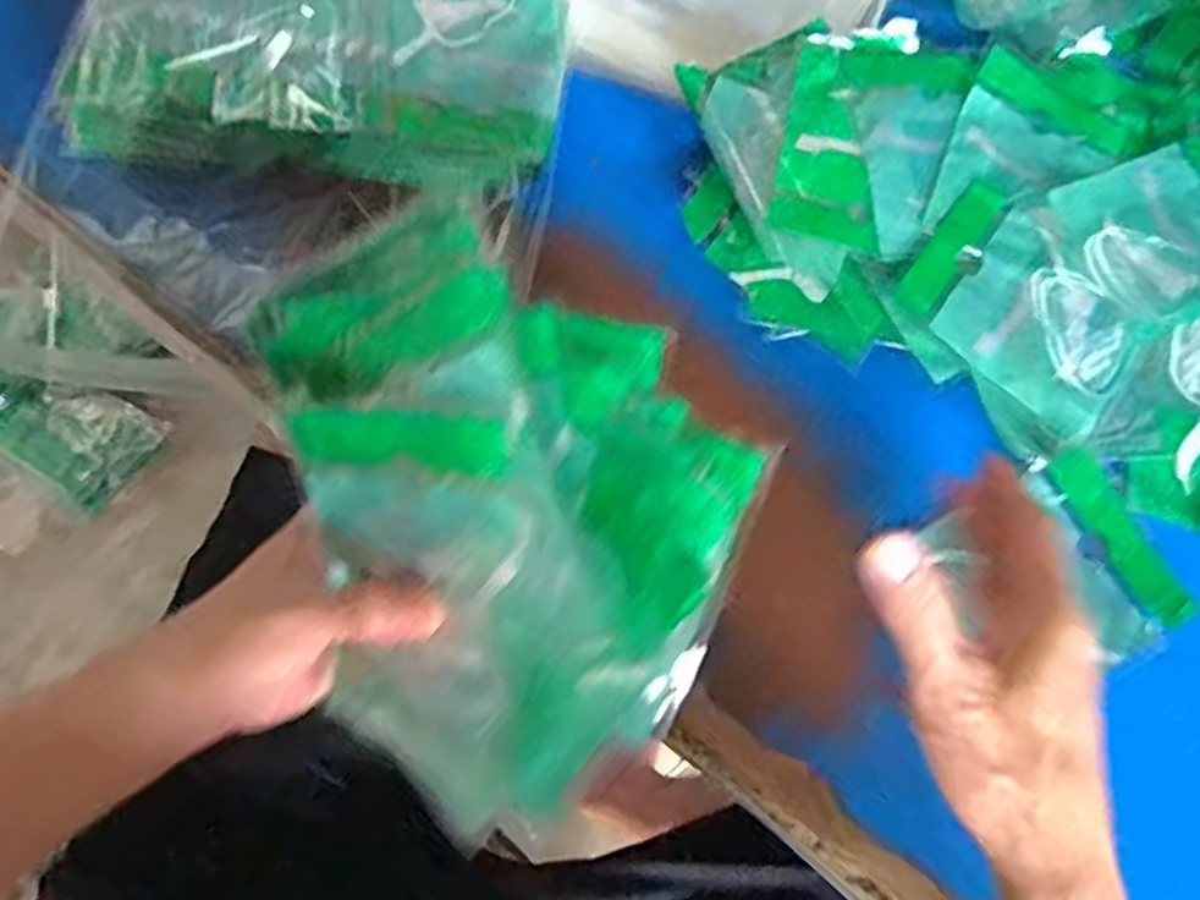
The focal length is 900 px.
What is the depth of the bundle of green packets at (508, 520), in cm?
35.1
